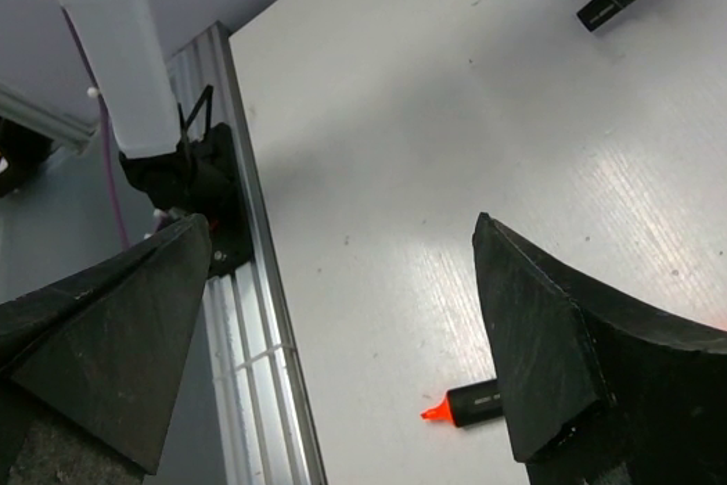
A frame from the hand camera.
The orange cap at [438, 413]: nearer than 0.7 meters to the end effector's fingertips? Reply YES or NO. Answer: YES.
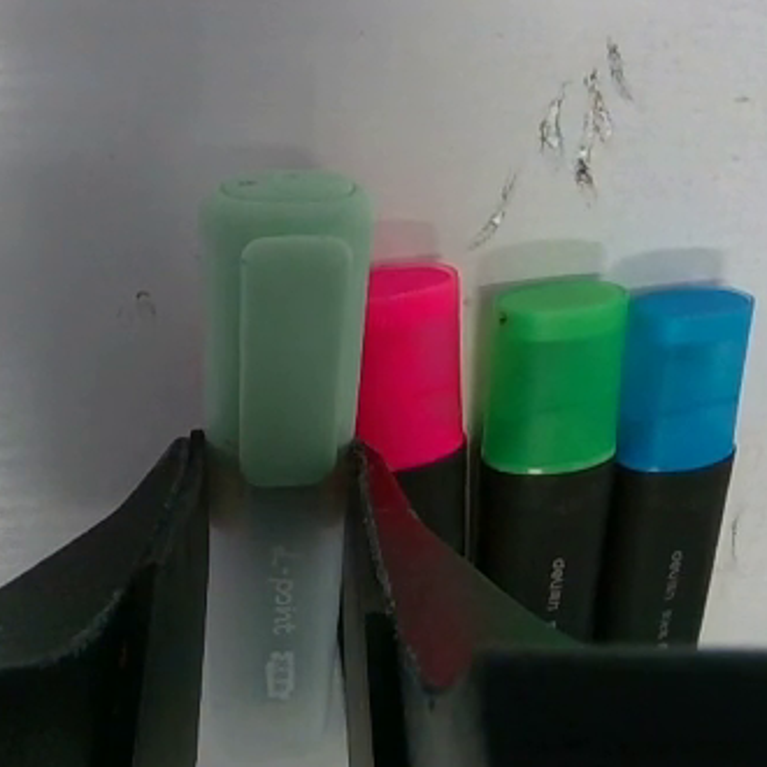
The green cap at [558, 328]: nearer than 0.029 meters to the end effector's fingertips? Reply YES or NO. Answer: NO.
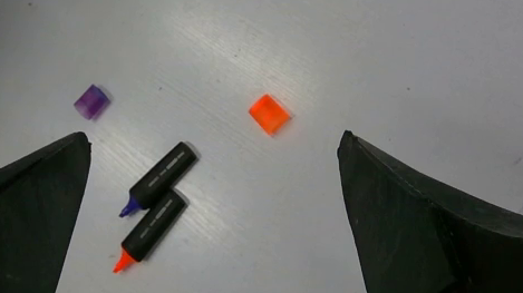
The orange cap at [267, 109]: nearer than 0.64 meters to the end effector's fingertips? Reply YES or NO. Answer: YES.
